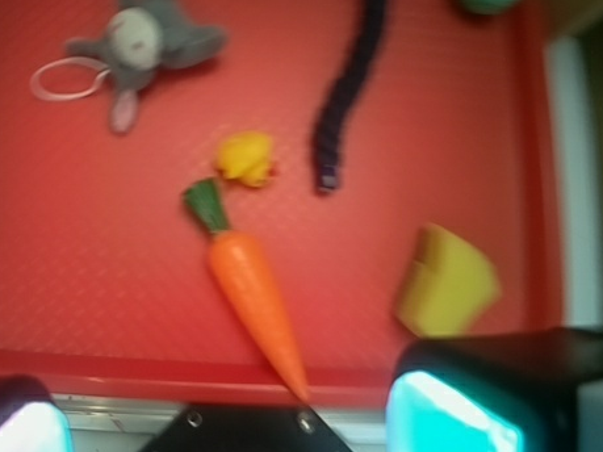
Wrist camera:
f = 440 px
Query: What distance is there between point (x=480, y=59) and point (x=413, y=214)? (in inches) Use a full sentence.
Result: From point (x=480, y=59) to point (x=413, y=214) it is 4.4 inches.
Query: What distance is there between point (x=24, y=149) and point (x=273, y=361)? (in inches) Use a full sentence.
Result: From point (x=24, y=149) to point (x=273, y=361) it is 7.3 inches.
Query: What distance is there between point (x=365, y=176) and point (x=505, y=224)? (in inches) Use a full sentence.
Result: From point (x=365, y=176) to point (x=505, y=224) it is 3.5 inches.
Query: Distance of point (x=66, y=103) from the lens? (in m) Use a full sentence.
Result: From where the picture was taken, point (x=66, y=103) is about 0.236 meters away.
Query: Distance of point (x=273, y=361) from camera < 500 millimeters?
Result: yes
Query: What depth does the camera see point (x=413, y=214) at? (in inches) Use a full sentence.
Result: The depth of point (x=413, y=214) is 10.5 inches.
